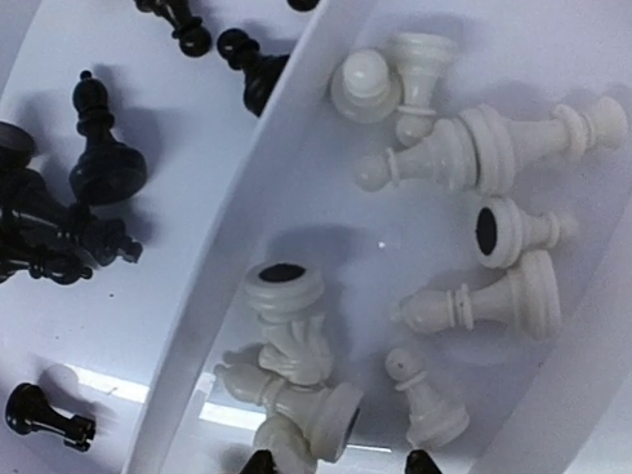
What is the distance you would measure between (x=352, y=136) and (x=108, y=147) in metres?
0.058

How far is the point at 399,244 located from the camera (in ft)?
0.325

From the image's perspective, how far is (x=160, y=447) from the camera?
4.30 inches

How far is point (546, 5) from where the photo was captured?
8.7cm

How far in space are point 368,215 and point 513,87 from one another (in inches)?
1.82

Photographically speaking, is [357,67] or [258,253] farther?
[258,253]

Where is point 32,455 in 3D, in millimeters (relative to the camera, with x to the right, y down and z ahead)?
(-106, 80, 126)

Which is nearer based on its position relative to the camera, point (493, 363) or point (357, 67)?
point (357, 67)

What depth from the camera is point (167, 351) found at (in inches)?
3.07

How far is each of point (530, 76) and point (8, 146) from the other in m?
0.137

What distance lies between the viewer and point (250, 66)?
0.299ft

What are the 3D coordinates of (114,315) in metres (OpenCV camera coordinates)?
(-0.057, 0.022, 0.113)

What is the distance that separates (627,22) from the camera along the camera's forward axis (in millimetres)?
84

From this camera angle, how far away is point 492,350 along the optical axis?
9.8 cm

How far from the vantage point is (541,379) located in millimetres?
95

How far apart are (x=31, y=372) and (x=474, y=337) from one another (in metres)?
0.137

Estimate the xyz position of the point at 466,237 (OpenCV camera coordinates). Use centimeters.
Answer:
(3.4, 0.0, 9.6)

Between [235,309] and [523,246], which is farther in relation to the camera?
[235,309]

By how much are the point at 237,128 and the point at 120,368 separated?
7.5 centimetres

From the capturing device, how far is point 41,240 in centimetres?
10.6

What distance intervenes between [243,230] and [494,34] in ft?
0.244
